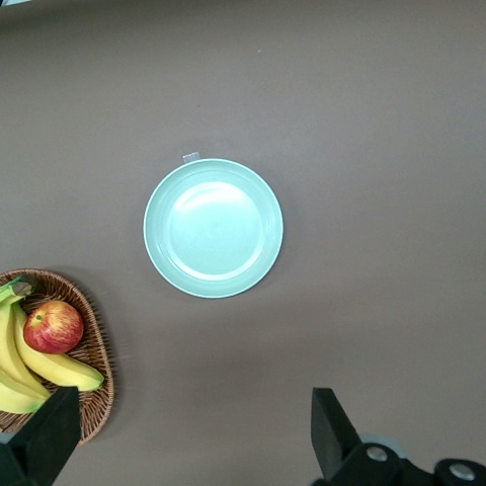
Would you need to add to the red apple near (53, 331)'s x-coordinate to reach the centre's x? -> Yes
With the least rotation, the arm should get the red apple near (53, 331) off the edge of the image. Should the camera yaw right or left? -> Right
